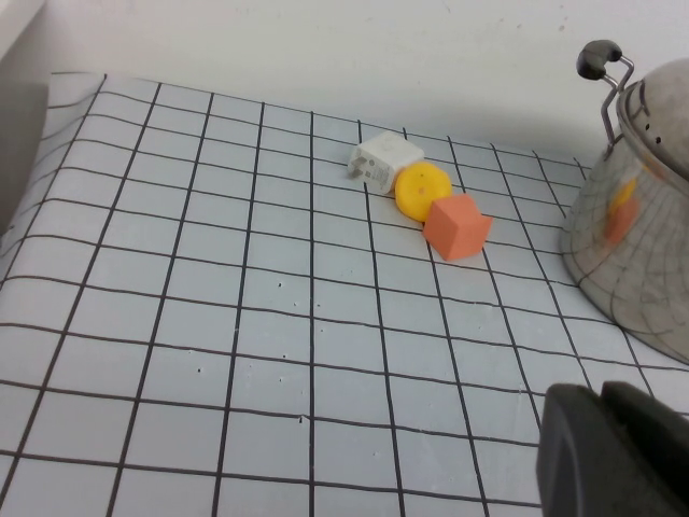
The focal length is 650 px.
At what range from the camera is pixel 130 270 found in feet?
1.393

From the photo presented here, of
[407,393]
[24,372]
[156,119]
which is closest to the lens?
[24,372]

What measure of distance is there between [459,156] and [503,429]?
0.339 metres

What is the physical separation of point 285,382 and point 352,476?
6.9cm

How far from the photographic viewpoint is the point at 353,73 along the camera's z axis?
65.3 cm

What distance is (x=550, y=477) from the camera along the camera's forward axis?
0.349 feet

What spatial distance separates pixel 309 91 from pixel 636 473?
0.617m

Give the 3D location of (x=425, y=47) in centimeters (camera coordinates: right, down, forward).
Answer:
(8.4, -21.7, 64.5)

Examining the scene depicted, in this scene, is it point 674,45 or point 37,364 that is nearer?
point 37,364

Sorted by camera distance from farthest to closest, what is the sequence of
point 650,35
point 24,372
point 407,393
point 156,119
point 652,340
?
point 650,35 → point 156,119 → point 652,340 → point 407,393 → point 24,372

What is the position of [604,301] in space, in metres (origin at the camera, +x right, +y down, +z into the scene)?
(0.204, 0.026, 0.507)

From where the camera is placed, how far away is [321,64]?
2.114 feet

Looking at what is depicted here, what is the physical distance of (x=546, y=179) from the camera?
66.7 cm

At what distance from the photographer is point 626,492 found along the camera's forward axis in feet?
0.253

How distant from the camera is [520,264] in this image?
53.7cm

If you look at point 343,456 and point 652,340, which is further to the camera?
point 652,340

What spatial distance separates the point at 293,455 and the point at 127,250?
0.608 ft

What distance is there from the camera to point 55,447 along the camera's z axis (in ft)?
1.054

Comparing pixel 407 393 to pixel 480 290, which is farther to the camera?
pixel 480 290

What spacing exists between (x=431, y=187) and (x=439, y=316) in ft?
0.404

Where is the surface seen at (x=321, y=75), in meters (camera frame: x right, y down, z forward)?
(-0.019, -0.192, 0.651)

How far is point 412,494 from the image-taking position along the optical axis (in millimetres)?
347

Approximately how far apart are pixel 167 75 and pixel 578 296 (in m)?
0.430
